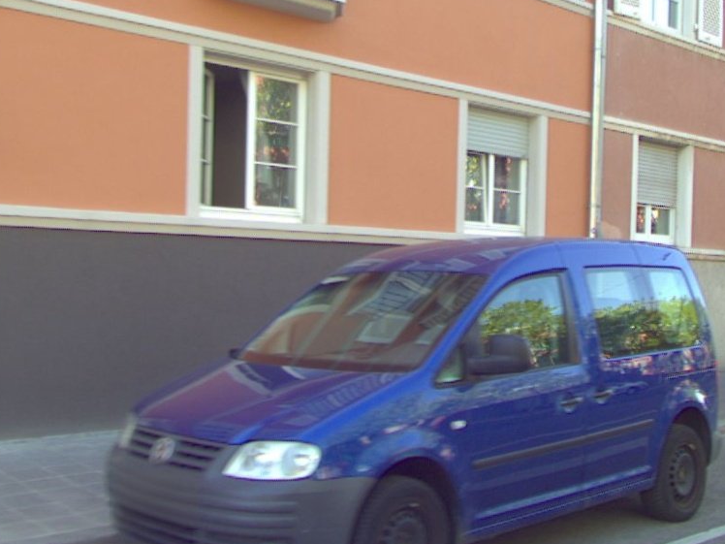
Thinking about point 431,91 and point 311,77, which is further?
point 431,91

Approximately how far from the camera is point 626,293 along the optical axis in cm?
631

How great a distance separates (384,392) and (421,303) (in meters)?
1.79

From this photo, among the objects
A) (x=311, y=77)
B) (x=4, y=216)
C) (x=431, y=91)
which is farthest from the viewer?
(x=431, y=91)

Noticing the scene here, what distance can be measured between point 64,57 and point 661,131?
9.46m

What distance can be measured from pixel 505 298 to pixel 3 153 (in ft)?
14.0

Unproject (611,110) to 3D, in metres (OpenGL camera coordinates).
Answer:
(3.39, 2.14, -13.40)

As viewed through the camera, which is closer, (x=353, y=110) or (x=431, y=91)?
(x=353, y=110)

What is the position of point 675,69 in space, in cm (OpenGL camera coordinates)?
(465, 291, -1465)

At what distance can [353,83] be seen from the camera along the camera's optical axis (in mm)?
10206

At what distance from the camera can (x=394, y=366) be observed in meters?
4.71

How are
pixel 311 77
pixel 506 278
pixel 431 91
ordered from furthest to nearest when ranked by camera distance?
pixel 431 91, pixel 311 77, pixel 506 278

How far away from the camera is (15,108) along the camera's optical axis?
766 centimetres

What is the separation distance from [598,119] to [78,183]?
763 cm

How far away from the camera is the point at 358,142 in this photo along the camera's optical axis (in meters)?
10.3

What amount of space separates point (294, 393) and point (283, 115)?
570 centimetres

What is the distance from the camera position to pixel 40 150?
7.81 metres

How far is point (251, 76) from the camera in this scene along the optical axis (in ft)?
31.4

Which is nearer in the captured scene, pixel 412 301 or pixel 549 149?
pixel 412 301

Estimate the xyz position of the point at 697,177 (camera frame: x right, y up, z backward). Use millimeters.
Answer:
(5159, 1396, -15147)

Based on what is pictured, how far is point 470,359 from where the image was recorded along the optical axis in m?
4.92

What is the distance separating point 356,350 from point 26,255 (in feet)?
11.8

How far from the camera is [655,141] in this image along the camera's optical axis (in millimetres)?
14618
